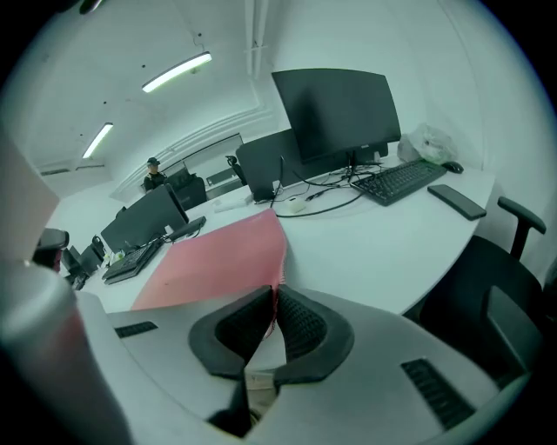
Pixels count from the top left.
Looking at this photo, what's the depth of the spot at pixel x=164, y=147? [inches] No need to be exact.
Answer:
I'd say 87 inches.
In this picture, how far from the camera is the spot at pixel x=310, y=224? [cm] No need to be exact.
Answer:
About 31 centimetres from the camera.
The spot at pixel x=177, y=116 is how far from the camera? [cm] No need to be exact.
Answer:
218 centimetres or so.
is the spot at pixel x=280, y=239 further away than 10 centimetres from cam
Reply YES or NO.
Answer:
YES.
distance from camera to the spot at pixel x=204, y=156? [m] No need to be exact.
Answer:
It's 3.08 metres away.
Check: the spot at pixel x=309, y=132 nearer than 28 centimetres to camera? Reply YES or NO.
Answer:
NO.
